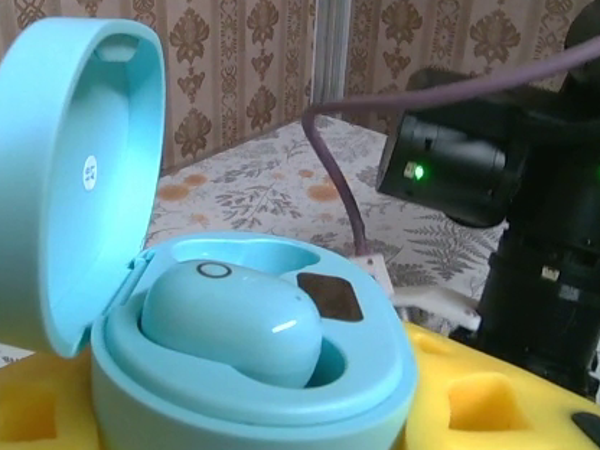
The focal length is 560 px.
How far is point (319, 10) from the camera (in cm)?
90.9
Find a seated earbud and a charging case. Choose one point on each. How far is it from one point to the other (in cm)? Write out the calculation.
Seated earbud: at (243, 318), depth ≈ 5.8 cm
Charging case: at (38, 286), depth ≈ 5.1 cm
Offset across the image ≈ 1.9 cm
Depth offset = 5.8 − 5.1 = 0.7 cm
Straight-line distance = √(offset across the image² + depth offset²) = √(1.9² + 0.7²) = 2.0 cm
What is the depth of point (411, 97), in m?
0.26
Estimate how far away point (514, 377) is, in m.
0.07
